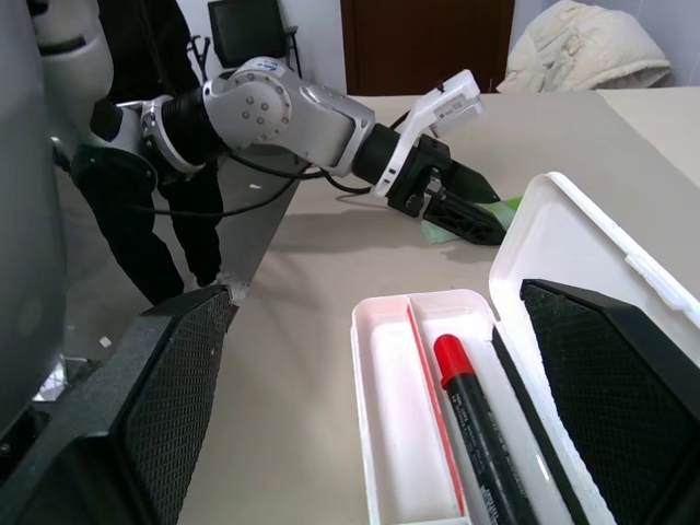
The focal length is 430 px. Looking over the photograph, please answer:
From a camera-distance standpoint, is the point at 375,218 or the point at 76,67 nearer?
the point at 76,67

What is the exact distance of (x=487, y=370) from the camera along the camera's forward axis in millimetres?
261

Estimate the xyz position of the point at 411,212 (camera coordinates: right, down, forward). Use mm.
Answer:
(59, -43, 373)

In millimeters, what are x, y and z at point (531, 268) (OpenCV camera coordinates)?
(108, 3, 249)

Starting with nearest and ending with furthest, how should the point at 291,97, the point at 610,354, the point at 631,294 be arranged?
the point at 610,354 → the point at 631,294 → the point at 291,97

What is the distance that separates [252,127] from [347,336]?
0.18 metres

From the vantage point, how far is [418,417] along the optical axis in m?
0.24

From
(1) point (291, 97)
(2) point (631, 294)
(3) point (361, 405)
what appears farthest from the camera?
(1) point (291, 97)

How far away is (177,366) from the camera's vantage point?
0.07 metres

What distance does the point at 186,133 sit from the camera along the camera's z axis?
0.35 m

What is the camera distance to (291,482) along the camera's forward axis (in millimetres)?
222

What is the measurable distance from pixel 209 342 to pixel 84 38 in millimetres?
294

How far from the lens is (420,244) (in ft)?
1.24

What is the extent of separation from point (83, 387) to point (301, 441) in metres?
0.20

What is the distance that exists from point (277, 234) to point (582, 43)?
1054 mm

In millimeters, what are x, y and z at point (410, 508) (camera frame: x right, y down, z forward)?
(32, 117, 205)

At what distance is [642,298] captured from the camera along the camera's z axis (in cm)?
16.5

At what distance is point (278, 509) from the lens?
21.2 centimetres

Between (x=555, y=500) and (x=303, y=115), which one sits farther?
(x=303, y=115)

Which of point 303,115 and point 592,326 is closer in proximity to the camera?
point 592,326

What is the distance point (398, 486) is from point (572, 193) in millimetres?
164

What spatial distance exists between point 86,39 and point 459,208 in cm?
29.6

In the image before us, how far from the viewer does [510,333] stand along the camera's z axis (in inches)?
10.55
